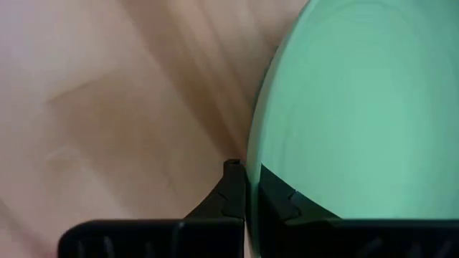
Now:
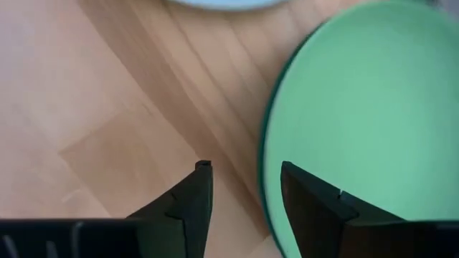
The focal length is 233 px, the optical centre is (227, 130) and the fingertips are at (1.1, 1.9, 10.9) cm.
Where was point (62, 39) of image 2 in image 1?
out of view
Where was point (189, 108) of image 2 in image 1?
[189, 65]
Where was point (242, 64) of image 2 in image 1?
[246, 22]
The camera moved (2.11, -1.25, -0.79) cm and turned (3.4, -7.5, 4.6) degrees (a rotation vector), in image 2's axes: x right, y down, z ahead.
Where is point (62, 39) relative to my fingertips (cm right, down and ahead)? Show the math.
In image 1: out of view, so can't triangulate
Depth ≈ 14.8 cm
Right of the camera ≈ -10.6 cm
Down from the camera ≈ -5.9 cm
From the fingertips = (right, down, depth) - fingertips = (-10.6, -5.9, 14.8) - (1.1, 1.9, 10.9) = (-11.7, -7.8, 3.9) cm
Would closing now pinch that exact spot? no
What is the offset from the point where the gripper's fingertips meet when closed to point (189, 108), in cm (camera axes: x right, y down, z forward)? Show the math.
In image 1: (189, 65)
Lens distortion: small
Corrected for the turn = (189, 65) rotated by (-3.4, 7.5, -4.6) degrees = (216, 82)
Parallax in x = 216 - 189 = 27 px
Pixels from centre = 216 - 227 = -11 px
Depth = (focal length × move right - pixels from centre × move ahead) / parallax = (233 × 2.11 - (-11) × (-0.79)) / 27 = (491.63 - 8.69) / 27 = 482.94 / 27 = 17.9 cm
Right of the camera = (x - centre x) × depth / focal length = (189 - 227) × 17.9 / 233 = -2.9 cm
Down from the camera = (y - centre y) × depth / focal length = (108 - 130) × 17.9 / 233 = -1.7 cm
From the fingertips = (right, down, depth) - fingertips = (-2.9, -1.7, 17.9) - (1.1, 1.9, 10.9) = (-4.0, -3.6, 7.0) cm
Would closing now pinch that exact spot? no
